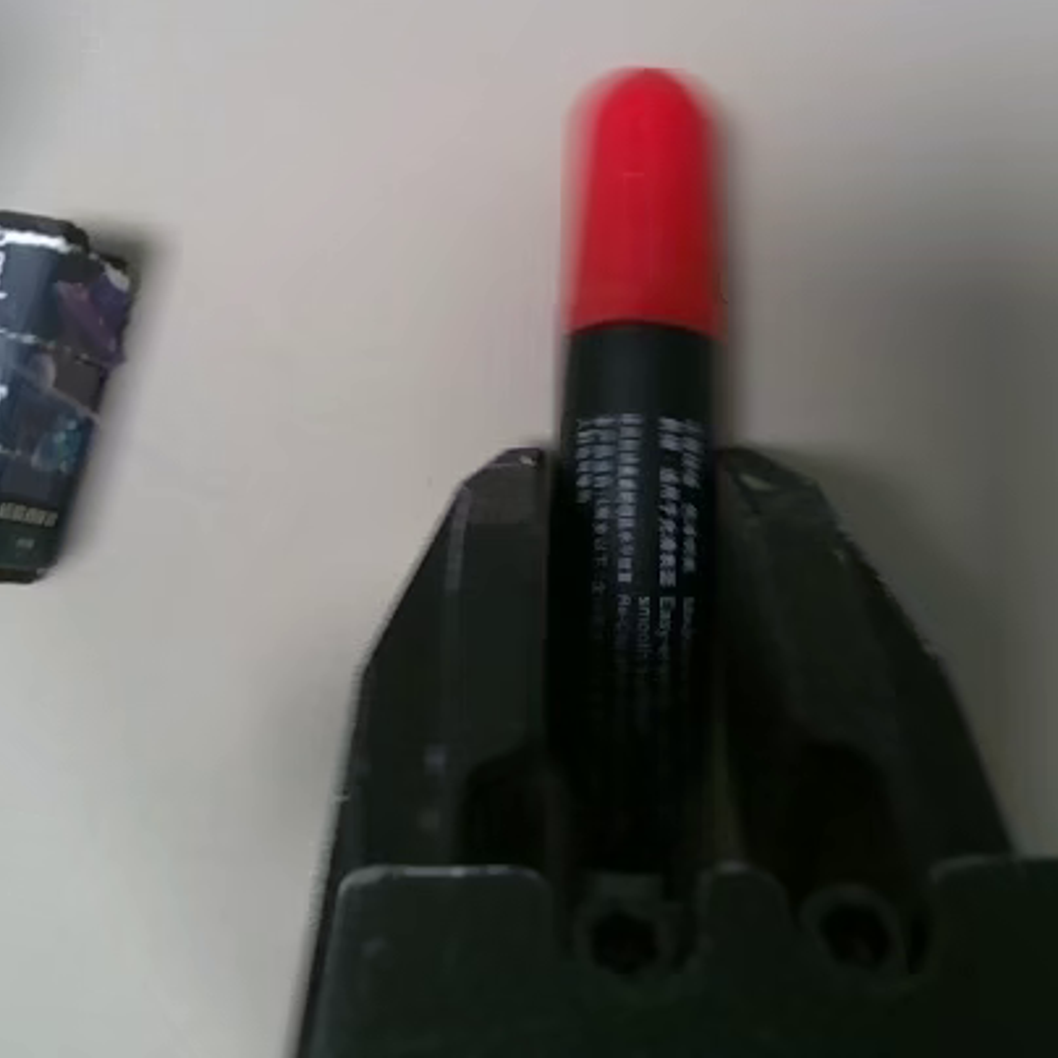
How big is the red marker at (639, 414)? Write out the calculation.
Actual size ≈ 9.2 cm
Opposite edges: (618, 870), (656, 73)
Size in pixels = sqrt((656 - 618)^2 + (870 - 73)^2) = 798 px
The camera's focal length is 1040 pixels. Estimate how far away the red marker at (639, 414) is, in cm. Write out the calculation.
Distance = focal length * actual size / size in pixels = 1040 * 9.2 / 798 = 12.0 cm
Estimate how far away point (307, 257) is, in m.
0.131
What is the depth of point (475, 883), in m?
0.061
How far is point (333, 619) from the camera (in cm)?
12.1
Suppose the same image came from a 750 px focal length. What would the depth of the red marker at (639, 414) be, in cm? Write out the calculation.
Distance = focal length * actual size / size in pixels = 750 * 9.2 / 798 = 8.6 cm
